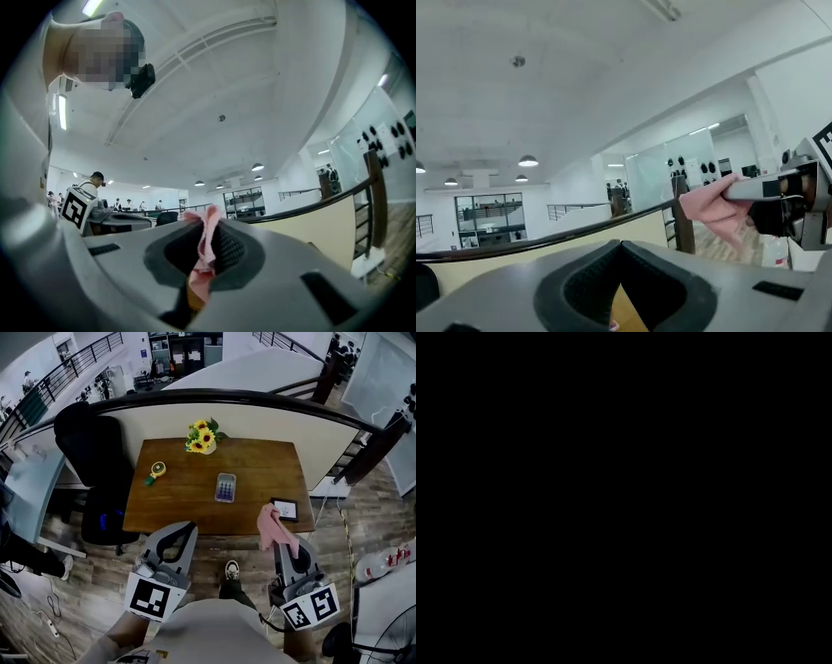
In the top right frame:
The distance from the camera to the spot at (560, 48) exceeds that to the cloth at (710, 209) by 6 feet.
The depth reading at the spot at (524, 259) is 2 feet.
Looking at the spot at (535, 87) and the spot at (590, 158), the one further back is the spot at (590, 158).
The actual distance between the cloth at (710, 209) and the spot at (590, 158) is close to 13 feet.
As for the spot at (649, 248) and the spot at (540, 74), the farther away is the spot at (540, 74).
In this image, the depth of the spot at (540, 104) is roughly 11 feet.
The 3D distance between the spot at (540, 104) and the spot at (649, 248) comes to 13 feet.
